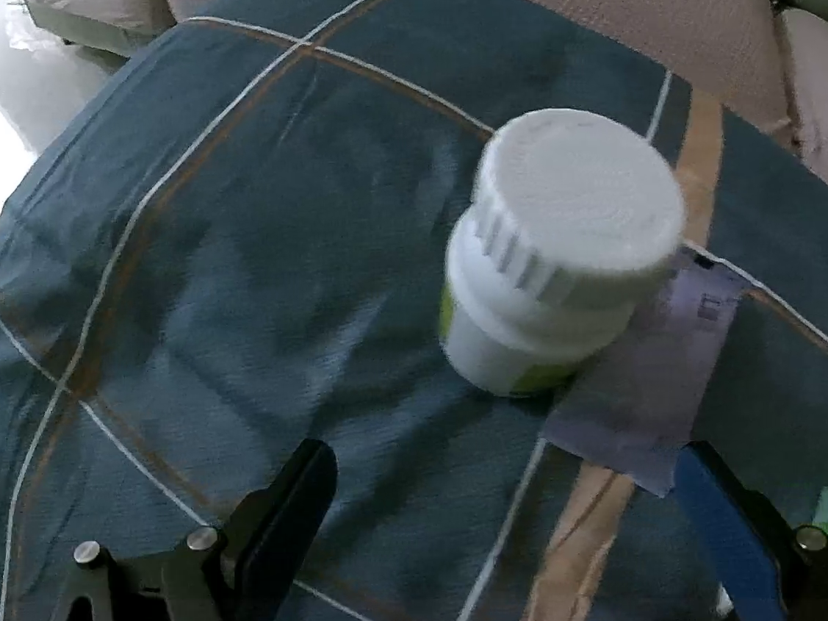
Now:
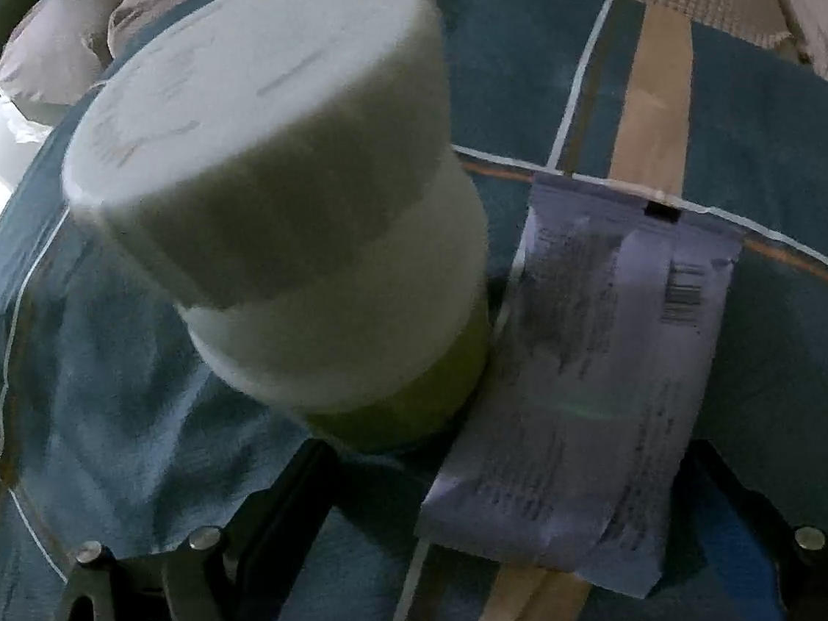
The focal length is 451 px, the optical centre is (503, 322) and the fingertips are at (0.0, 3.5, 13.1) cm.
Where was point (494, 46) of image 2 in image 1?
[585, 102]
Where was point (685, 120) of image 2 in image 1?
[712, 195]
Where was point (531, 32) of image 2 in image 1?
[614, 101]
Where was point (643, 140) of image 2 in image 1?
[685, 205]
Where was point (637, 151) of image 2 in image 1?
[680, 213]
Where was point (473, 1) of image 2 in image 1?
[572, 60]
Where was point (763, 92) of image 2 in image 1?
[766, 181]
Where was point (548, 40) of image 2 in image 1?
[626, 111]
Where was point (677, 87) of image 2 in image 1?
[709, 169]
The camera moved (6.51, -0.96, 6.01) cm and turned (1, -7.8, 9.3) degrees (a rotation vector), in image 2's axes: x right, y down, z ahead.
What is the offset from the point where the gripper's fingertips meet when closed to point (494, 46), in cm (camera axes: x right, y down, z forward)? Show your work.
Match in image 1: (585, 102)
Lens distortion: too large to triangulate
Depth ≈ 17.0 cm
Right of the camera ≈ -0.4 cm
Down from the camera ≈ -12.0 cm
From the fingertips = (right, down, depth) - fingertips = (-0.4, -12.0, 17.0) - (0.0, 3.5, 13.1) = (-0.4, -15.5, 3.9) cm
Would closing now pinch that exact spot? no
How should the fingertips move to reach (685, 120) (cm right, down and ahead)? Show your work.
Match in image 1: (712, 195)
Lens distortion: too large to triangulate
Depth ≈ 15.2 cm
Right of the camera ≈ 7.1 cm
Down from the camera ≈ -7.8 cm
From the fingertips = (right, down, depth) - fingertips = (7.1, -7.8, 15.2) - (0.0, 3.5, 13.1) = (7.1, -11.3, 2.1) cm
Would closing now pinch that exact spot? no
